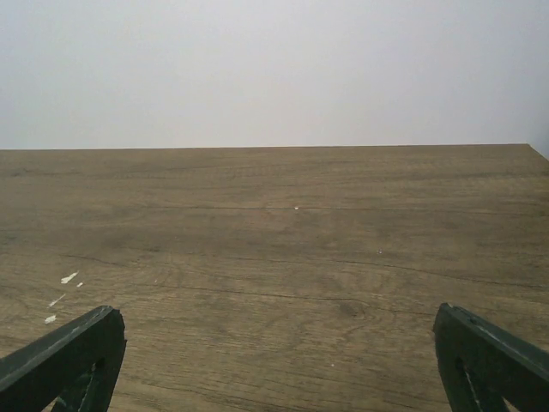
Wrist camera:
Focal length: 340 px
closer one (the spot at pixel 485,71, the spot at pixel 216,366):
the spot at pixel 216,366
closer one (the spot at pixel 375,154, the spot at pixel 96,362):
the spot at pixel 96,362
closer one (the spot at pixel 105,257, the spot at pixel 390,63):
the spot at pixel 105,257
